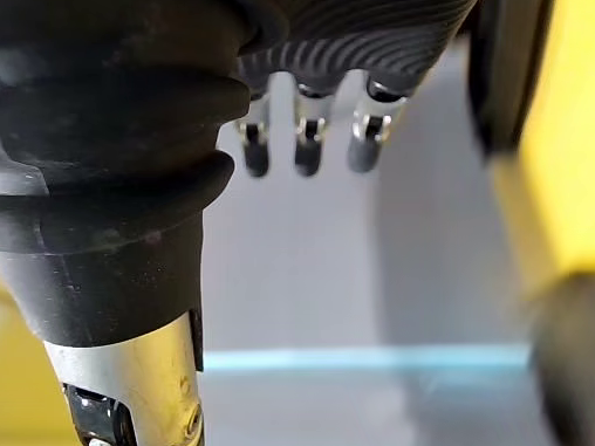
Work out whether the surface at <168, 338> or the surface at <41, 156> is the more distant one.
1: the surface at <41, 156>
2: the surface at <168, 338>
2
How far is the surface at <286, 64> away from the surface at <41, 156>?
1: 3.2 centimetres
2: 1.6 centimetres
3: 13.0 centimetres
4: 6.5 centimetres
4
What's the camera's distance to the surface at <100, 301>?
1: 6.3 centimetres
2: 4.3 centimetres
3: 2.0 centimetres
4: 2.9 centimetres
1
